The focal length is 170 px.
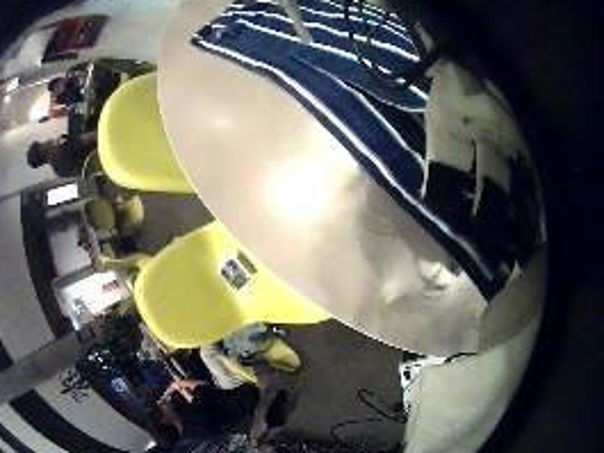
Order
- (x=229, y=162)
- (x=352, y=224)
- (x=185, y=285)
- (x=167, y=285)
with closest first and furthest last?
(x=352, y=224) < (x=229, y=162) < (x=167, y=285) < (x=185, y=285)

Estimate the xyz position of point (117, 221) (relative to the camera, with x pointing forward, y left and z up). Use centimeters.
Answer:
(142.5, 243.0, 17.8)

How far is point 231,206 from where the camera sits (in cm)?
21.0

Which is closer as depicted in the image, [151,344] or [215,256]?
[215,256]

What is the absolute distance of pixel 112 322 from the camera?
149.3cm

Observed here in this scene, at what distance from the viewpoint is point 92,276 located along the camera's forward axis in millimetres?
2576

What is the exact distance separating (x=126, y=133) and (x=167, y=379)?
179.8 centimetres

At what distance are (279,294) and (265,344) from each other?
0.79m

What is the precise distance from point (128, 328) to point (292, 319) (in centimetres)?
368.1

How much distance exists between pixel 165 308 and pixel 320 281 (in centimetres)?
62.9

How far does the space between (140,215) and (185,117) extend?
2.54 meters

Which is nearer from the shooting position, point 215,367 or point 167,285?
point 167,285

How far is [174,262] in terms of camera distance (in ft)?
1.69

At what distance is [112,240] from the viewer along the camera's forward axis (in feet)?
5.70

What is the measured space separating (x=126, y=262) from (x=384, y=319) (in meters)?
1.73

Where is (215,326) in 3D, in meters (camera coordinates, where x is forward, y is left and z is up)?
(0.565, 0.339, -0.420)

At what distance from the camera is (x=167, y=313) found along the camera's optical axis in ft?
1.47

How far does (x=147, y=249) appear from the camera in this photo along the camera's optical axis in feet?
6.41

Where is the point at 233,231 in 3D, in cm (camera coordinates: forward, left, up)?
(21.8, 9.1, -0.5)

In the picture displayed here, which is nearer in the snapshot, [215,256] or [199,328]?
[199,328]

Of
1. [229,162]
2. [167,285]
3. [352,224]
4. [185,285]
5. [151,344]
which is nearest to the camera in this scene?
[352,224]

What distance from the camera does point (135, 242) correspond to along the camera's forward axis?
2.10 m

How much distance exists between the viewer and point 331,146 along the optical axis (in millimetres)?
157
